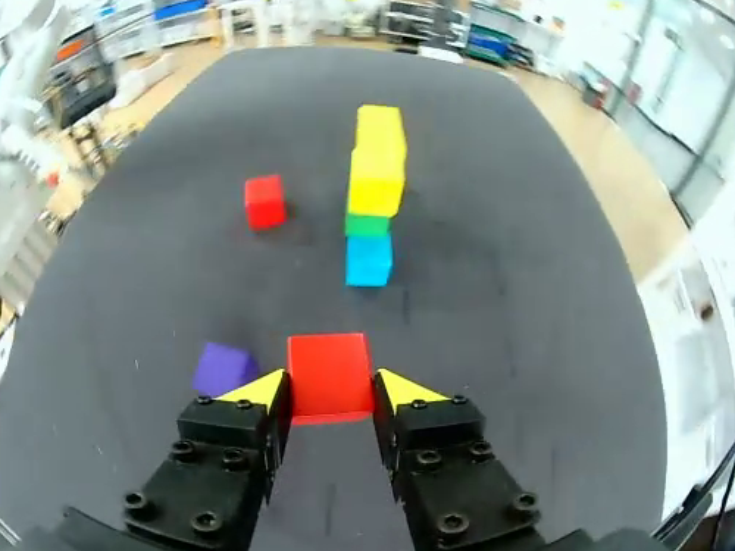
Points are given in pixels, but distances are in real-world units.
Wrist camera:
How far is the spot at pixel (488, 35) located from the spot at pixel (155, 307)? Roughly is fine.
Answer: 442 cm.
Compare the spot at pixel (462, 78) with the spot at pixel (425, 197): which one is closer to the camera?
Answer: The spot at pixel (425, 197).
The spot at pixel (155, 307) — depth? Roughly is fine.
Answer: 21 cm.
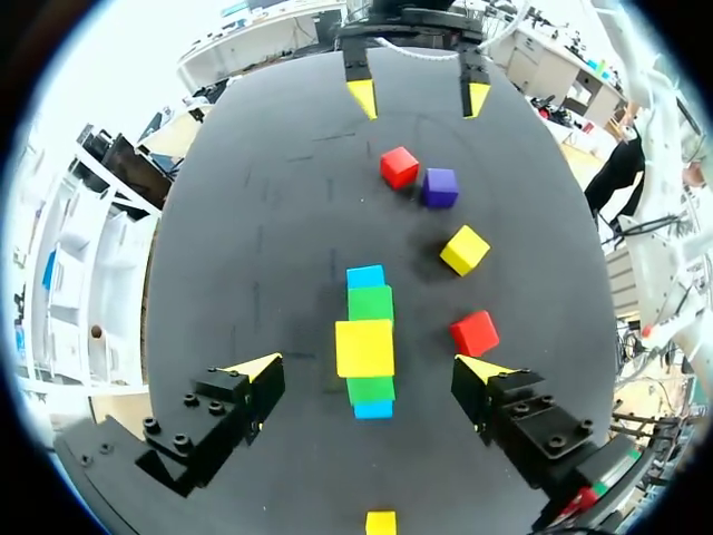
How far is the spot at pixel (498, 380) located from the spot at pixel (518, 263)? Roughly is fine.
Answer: 20 cm.
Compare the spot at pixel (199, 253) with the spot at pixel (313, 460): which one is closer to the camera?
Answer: The spot at pixel (313, 460).
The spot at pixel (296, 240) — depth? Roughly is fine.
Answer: 24 cm.
